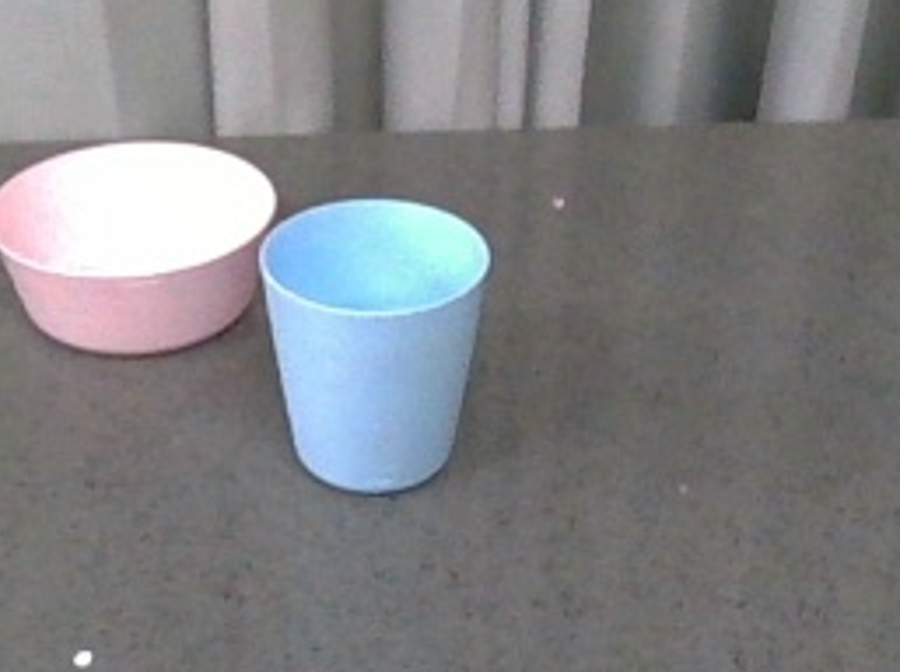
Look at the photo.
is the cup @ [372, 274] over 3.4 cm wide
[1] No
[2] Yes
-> 2
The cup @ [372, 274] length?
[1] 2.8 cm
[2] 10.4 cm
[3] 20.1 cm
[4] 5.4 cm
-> 2
